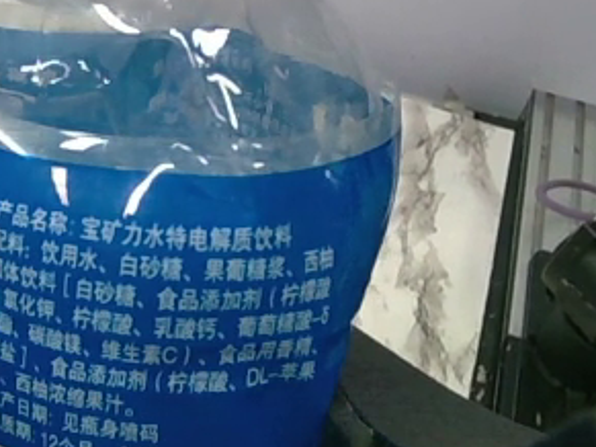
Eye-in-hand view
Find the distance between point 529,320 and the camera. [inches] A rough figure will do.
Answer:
26 in.
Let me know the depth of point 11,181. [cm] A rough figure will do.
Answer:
7 cm.
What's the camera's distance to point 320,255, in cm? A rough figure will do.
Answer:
8 cm.
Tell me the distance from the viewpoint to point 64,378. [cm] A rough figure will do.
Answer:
8 cm.
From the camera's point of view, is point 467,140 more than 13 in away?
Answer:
Yes.
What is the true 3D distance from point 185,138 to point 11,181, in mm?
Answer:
17 mm.
